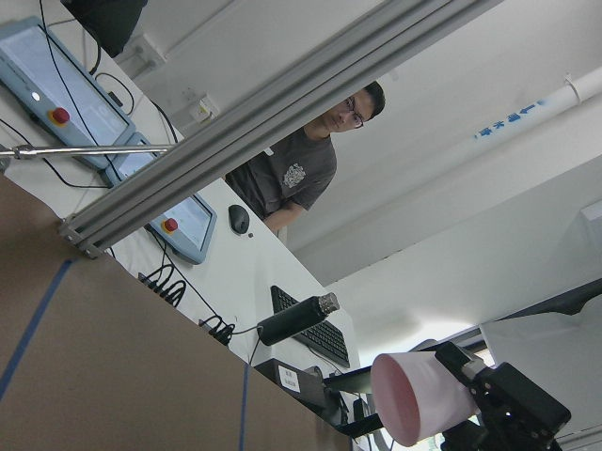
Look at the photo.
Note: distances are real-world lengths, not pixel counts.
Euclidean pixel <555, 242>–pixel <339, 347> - 1.60 meters
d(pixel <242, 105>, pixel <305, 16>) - 1.99 meters
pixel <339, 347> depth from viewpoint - 1.53 meters
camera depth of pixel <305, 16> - 2.26 meters
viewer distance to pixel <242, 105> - 0.51 meters
